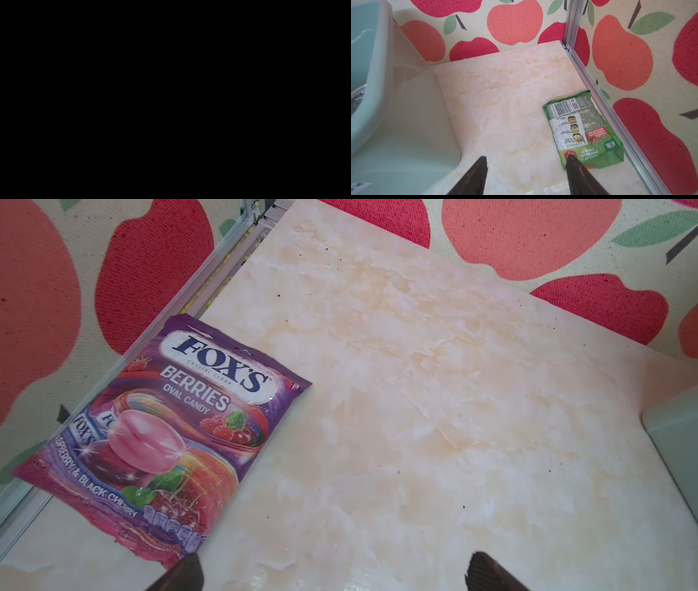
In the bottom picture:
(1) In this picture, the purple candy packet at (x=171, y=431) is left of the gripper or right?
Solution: Left.
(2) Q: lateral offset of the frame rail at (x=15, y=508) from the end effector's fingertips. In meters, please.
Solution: Left: 0.209 meters.
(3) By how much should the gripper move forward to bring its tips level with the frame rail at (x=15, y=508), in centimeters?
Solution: 7.4 centimeters.
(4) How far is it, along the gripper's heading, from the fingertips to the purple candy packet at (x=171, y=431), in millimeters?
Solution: 99 millimeters.
